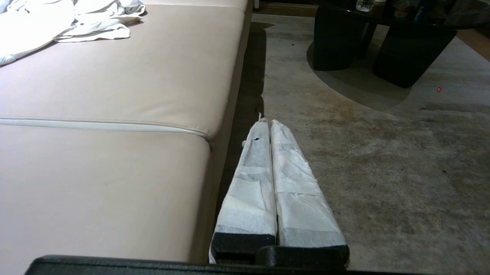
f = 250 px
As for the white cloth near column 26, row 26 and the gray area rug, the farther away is the gray area rug.
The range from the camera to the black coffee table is 47.7 inches.
